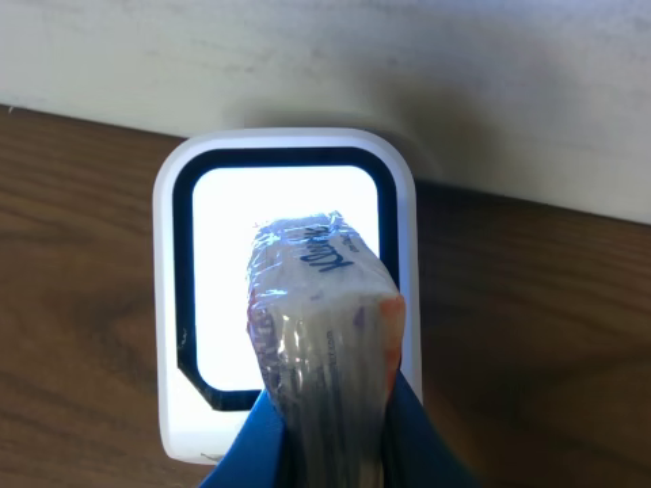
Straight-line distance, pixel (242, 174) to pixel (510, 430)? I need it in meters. That's roughly 0.174 m.
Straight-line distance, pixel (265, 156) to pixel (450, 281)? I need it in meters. That's roughly 0.129 m.
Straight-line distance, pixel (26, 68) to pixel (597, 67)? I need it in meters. That's roughly 0.271 m.
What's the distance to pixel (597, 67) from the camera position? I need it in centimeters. Approximately 16.2 cm.
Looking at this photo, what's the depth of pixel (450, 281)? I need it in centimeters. Estimated at 23.5 cm.
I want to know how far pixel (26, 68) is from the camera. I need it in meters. Looks like 0.232 m.
